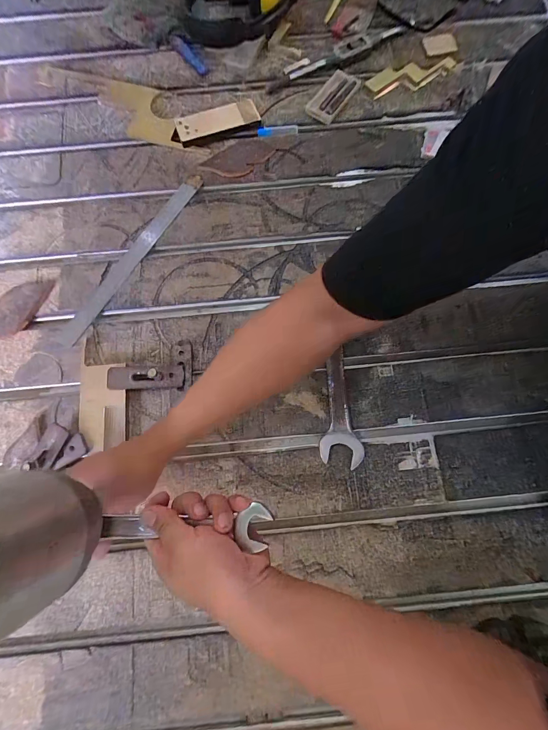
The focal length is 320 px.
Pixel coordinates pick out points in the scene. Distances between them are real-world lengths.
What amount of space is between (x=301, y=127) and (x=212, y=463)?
1.781 ft

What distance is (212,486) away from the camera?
40.6 centimetres

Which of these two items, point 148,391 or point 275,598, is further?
point 148,391

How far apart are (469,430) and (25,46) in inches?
38.56

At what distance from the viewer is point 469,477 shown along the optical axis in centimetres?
40.7

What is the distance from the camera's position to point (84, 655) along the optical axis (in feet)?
1.211

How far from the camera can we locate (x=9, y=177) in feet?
1.651

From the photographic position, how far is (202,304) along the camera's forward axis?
1.536 feet

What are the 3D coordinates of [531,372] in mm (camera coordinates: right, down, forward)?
(350, 10, 433)

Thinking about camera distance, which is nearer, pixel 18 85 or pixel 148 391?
pixel 148 391

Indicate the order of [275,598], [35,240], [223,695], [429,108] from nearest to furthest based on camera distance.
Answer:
[275,598], [223,695], [35,240], [429,108]

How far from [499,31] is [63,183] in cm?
77.5

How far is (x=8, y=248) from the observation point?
48.1 cm

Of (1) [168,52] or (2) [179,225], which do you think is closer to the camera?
(2) [179,225]

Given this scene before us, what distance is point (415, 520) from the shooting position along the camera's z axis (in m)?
0.400

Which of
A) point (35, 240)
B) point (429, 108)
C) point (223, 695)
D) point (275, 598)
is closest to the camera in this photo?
point (275, 598)

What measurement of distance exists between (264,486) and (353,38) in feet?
2.480

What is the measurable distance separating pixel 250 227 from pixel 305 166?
14.2cm

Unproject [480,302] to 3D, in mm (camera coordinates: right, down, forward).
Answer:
(284, -86, 439)

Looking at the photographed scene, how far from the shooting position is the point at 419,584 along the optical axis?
0.383 metres

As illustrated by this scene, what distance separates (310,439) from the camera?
43.6cm

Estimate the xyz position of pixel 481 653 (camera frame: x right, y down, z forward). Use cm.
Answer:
(14.5, 20.2, 22.3)

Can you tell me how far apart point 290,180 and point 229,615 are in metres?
0.556
